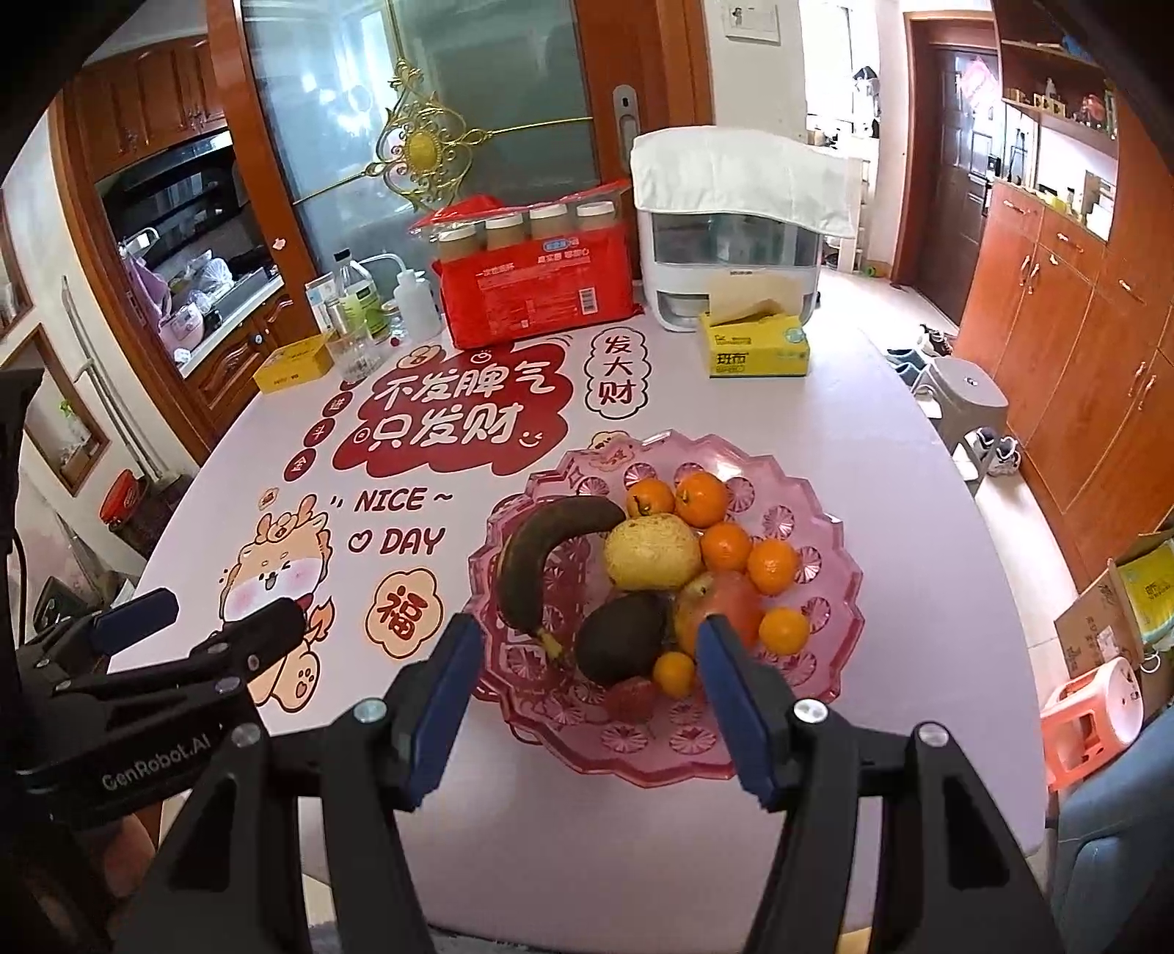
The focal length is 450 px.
Input: Should a planner that only sees the right half of the picture be able to grasp the yellow box at pixel 764,346?
A: yes B: no
Output: A
Input: Is it true that the yellow box at pixel 764,346 is anywhere but the left half of the image?
A: yes B: no
Output: A
